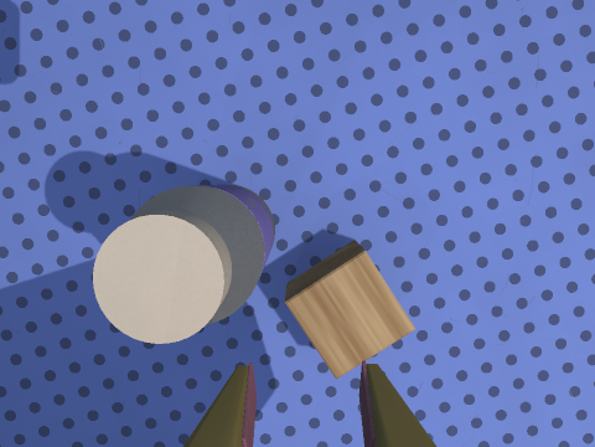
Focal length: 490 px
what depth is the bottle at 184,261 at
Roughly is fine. Relative to the camera, the bottle at 184,261 sits at a depth of 11 centimetres.
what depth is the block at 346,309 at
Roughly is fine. Relative to the camera, the block at 346,309 sits at a depth of 19 centimetres.
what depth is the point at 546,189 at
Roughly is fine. Relative to the camera, the point at 546,189 sits at a depth of 22 centimetres.
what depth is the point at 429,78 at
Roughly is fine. Relative to the camera, the point at 429,78 sits at a depth of 22 centimetres.
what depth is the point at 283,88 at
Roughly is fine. Relative to the camera, the point at 283,88 sits at a depth of 22 centimetres.
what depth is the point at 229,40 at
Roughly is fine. Relative to the camera, the point at 229,40 sits at a depth of 22 centimetres.
